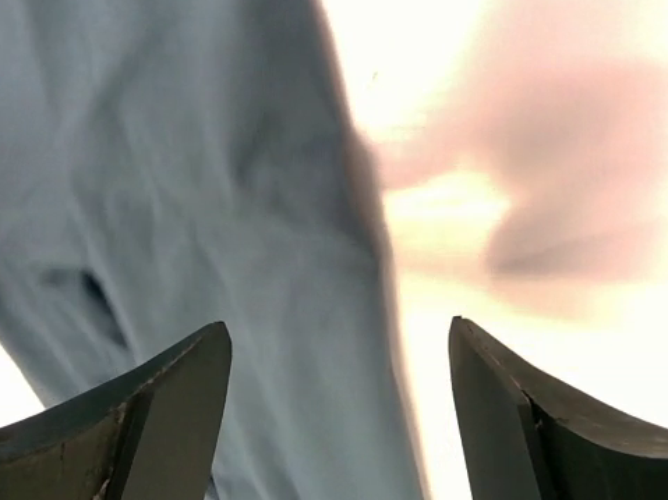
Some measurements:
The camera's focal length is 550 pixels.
point (448,290) distance from viewpoint ... 173 millimetres
point (6,160) distance from viewpoint ... 202 millimetres
point (329,329) distance from viewpoint ... 191 millimetres
point (215,199) distance from viewpoint ... 172 millimetres
